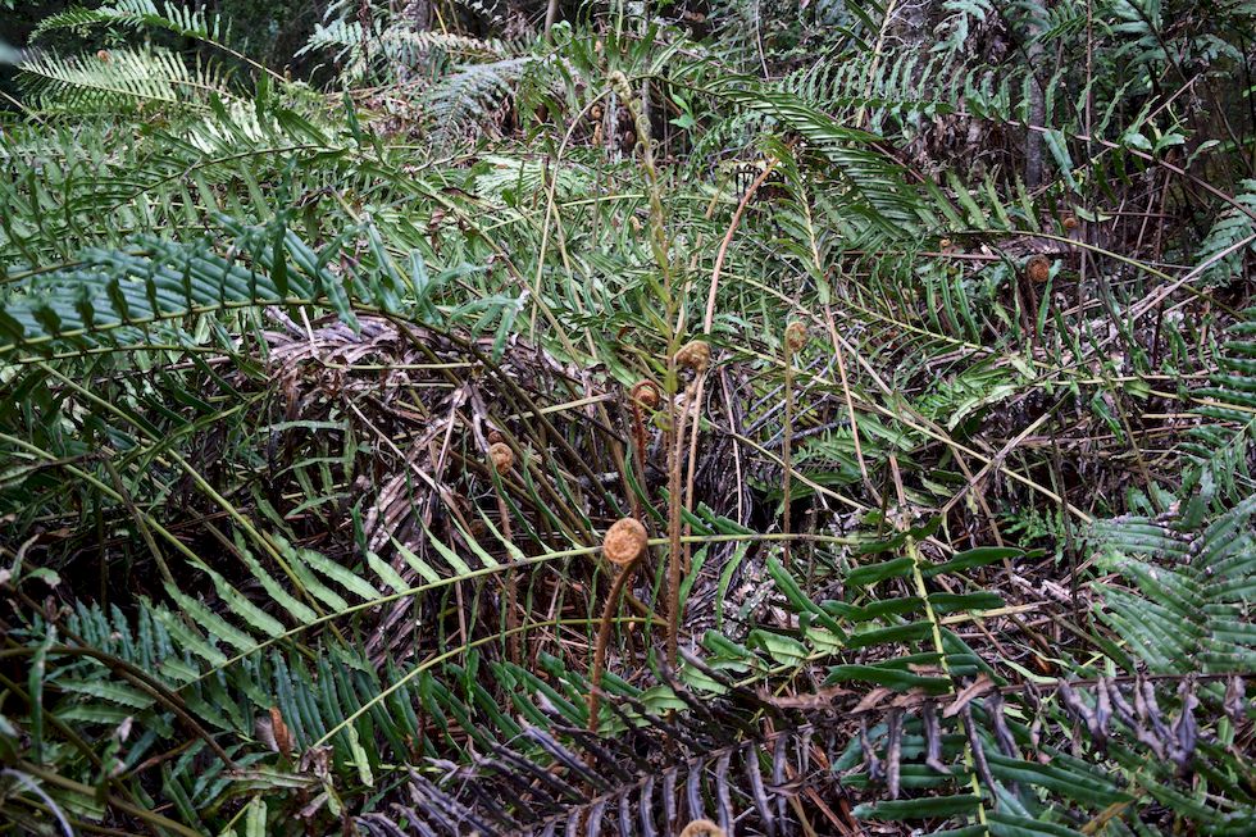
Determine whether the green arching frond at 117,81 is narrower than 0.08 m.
Nope
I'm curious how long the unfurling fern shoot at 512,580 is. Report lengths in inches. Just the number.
11.5
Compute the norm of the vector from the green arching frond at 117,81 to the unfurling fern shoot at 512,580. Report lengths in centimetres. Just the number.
245.2
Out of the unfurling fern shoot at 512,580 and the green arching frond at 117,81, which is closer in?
unfurling fern shoot
